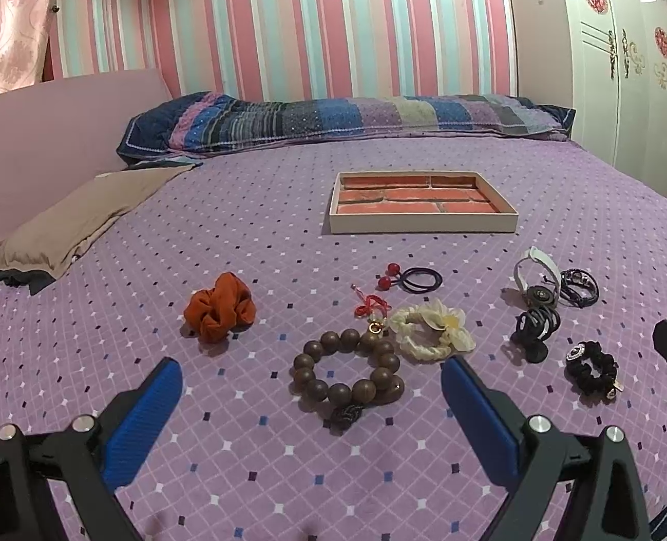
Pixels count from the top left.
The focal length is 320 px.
Compared with the point at column 472, row 477, the point at column 402, row 106 is farther from the lens by 1020mm.
Seen from the camera, the point at column 134, row 352 lies at a depth of 306mm.
Measured from the camera, the point at column 460, row 292 is 373mm away.
In camera coordinates, the point at column 508, row 381 has a depth of 256mm.
The nearer to the camera, of the point at column 102, row 224 and the point at column 423, row 444, is the point at column 423, row 444.
The estimated distance from the point at column 102, row 224 to the point at column 402, row 106 is 1208mm.
The 3D distance between the point at column 423, row 444 and the point at column 472, row 477 comes to 52mm.
